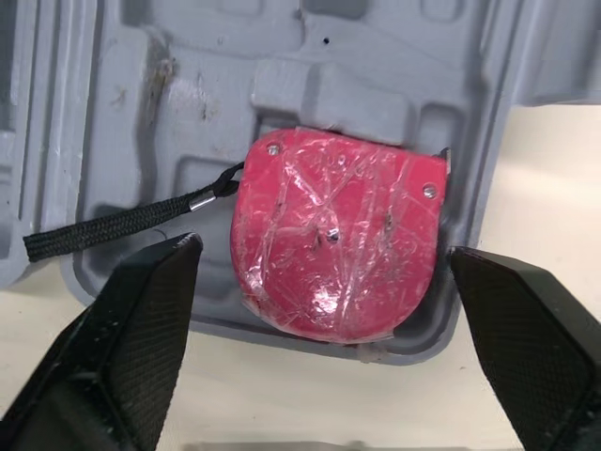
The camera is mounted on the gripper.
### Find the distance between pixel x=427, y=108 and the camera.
Somewhere near 109 millimetres.

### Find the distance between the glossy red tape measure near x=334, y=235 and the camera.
Somewhere near 97 millimetres.

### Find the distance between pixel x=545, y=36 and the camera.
Somewhere near 100 millimetres.

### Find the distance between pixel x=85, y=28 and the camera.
Somewhere near 101 millimetres.

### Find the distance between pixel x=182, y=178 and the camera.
Somewhere near 115 millimetres.

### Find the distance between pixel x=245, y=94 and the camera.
Somewhere near 111 millimetres.

